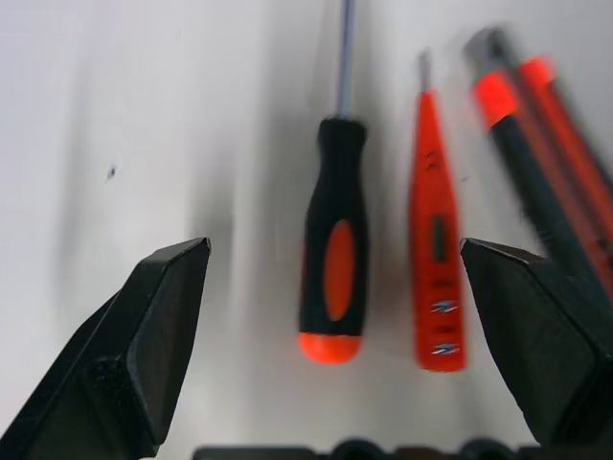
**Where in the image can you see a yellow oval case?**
There isn't a yellow oval case in this view.

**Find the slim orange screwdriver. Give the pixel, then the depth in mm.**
(434, 260), 126 mm

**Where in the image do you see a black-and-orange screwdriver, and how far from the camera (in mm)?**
(333, 264), 123 mm

